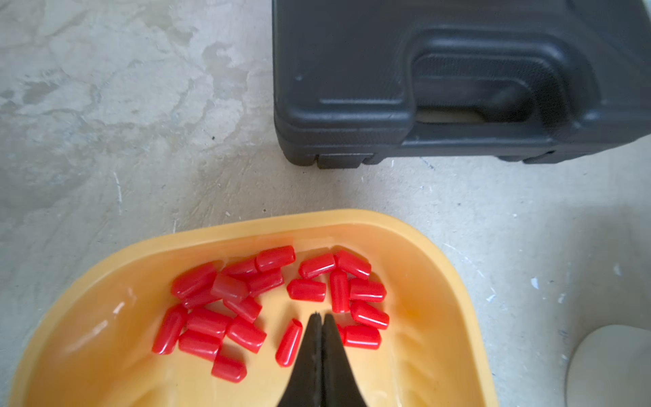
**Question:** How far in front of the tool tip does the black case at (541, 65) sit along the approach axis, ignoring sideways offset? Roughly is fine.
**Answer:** 0.09m

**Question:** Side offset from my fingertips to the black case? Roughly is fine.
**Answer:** right by 0.12m

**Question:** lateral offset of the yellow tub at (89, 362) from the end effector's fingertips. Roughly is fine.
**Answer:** left by 0.09m

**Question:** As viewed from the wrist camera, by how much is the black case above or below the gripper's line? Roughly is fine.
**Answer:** up by 0.09m

